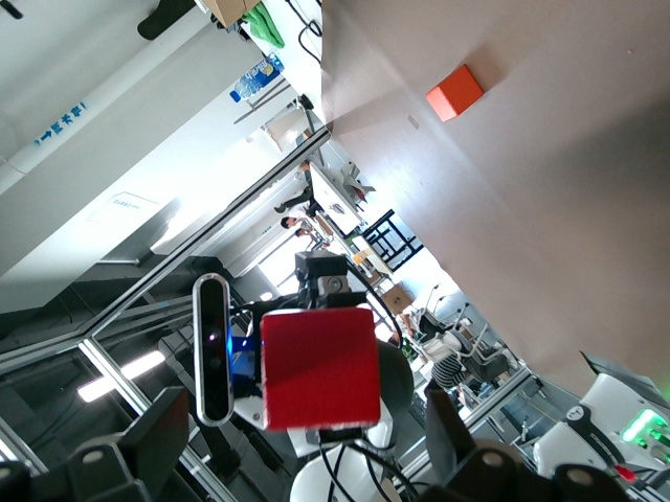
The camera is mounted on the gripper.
Could you work out the distance between the red block at pixel (317, 369) and the spot at pixel (84, 155)? Use m.
2.93

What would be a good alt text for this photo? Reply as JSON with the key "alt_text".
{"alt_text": "Tilted wrist-camera view of a robot workspace with a brownish tabletop, a bright block, robot arms and an office-like room behind"}

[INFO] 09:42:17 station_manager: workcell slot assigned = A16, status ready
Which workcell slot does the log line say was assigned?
The assigned workcell slot is A16.

does the camera sit more than 2.2 m from the spot at pixel (299, 159)
(Y/N)
N.

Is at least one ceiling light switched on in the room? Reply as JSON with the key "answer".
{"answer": "yes"}

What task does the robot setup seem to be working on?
The robot seems to be handling small coloured blocks at a table.

